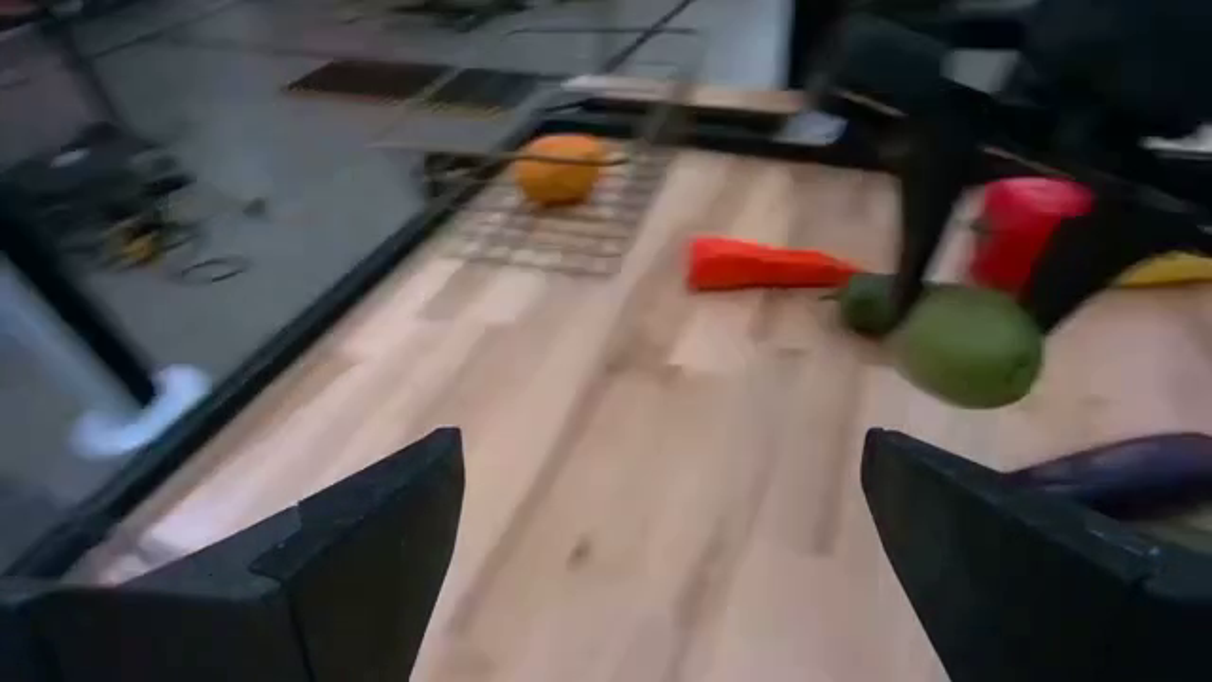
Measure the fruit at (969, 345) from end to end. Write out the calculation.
Actual size ≈ 4.7 cm
Edges: (943, 399), (997, 292)
Size in the image = √((997 − 943)² + (399 − 292)²) = 120 px
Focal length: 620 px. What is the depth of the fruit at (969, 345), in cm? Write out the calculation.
Depth = focal length × actual size / size in the image = 620 × 4.7 / 120 = 24.3 cm
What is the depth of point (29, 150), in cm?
268.7
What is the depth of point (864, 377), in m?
0.416
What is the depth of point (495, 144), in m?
0.686
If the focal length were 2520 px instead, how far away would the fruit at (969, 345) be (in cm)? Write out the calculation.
Depth = focal length × actual size / size in the image = 2520 × 4.7 / 120 = 98.7 cm
